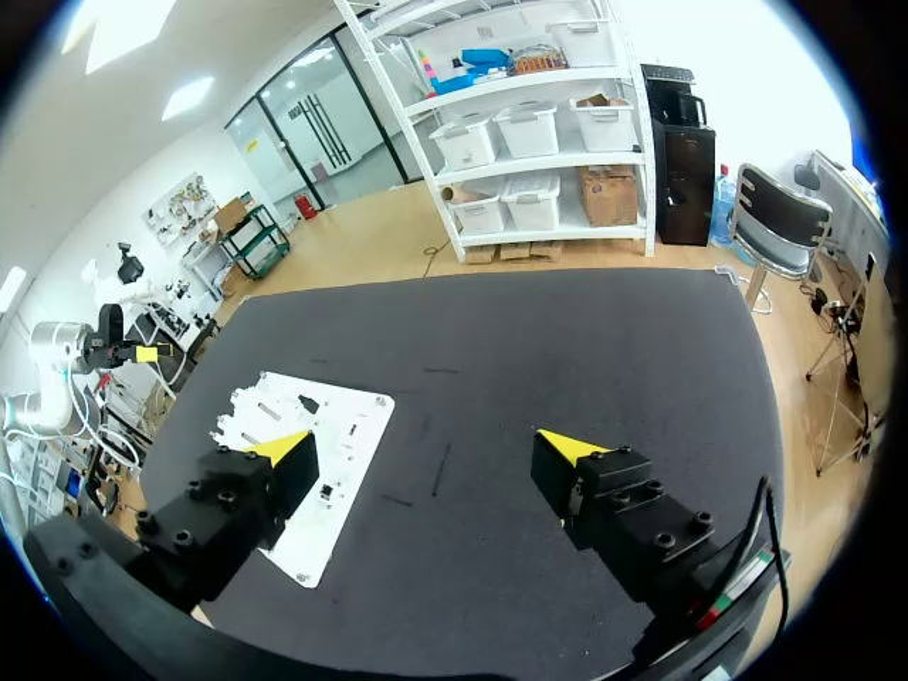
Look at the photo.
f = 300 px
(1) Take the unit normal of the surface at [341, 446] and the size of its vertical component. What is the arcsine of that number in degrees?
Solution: About 88 deg
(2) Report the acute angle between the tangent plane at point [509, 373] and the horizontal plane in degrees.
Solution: About 0 deg
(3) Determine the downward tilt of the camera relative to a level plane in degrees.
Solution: About 47 deg
